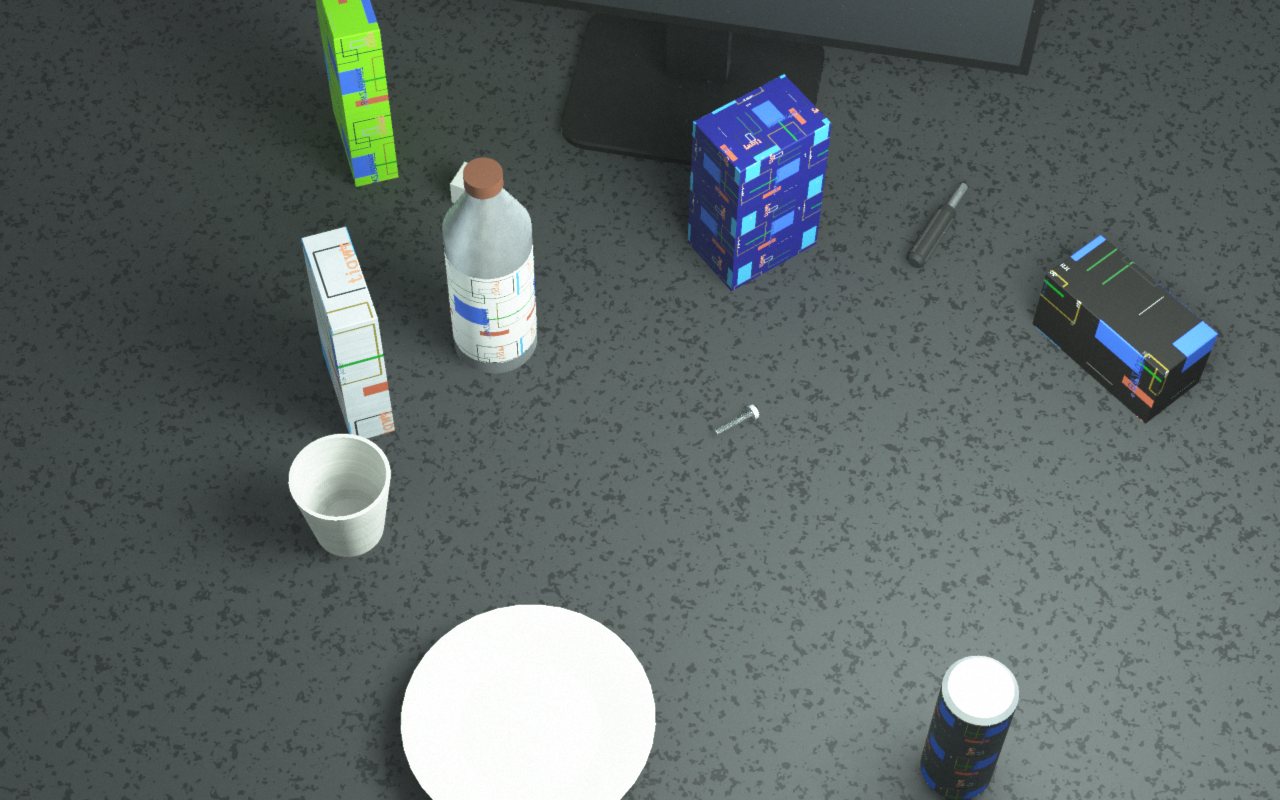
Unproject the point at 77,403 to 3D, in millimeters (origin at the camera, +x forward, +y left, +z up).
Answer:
(1783, 458, -3)

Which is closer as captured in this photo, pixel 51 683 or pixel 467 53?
pixel 51 683

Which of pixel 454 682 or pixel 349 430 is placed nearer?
pixel 454 682

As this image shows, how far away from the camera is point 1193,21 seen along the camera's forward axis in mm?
2031

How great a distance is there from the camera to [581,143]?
1.930 meters

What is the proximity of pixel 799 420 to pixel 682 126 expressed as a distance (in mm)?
318

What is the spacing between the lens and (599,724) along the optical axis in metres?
1.624

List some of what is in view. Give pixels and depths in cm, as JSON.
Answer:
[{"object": "cup", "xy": [342, 491], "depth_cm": 172.3}, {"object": "screwdriver", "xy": [934, 230], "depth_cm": 186.9}]

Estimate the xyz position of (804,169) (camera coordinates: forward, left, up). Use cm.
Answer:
(177.7, -13.4, 18.7)

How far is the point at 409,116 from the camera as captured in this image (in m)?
1.957

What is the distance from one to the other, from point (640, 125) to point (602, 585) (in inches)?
18.11

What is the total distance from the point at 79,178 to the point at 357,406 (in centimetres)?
38.3

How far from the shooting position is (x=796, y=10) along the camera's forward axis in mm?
1858

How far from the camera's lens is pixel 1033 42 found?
183.7 centimetres

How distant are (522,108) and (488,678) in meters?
0.569

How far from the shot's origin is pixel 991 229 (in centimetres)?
189.2

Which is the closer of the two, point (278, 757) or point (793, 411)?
point (278, 757)

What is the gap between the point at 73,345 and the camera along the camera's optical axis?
1.815 meters
